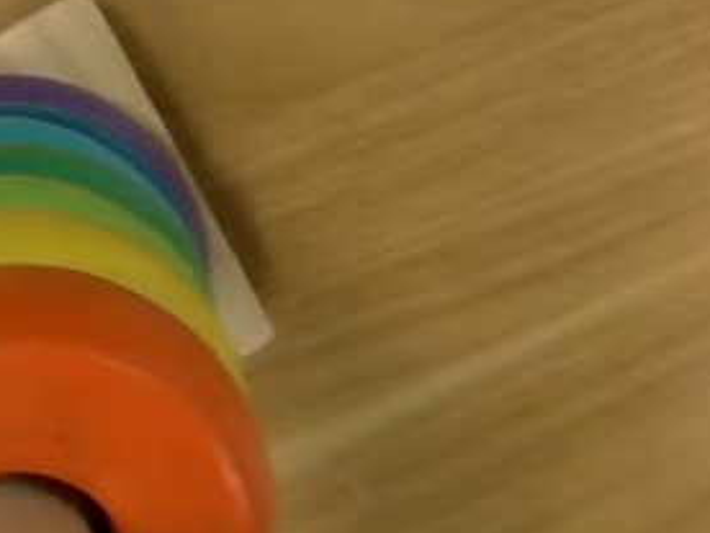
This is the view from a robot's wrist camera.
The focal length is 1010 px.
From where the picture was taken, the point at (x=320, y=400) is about 25.3 cm away.
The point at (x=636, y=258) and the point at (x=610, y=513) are 7.2 cm apart.
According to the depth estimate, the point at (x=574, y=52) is 25.6 cm from the camera.
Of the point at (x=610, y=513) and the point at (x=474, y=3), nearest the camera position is the point at (x=474, y=3).
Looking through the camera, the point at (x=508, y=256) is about 26.1 cm away.
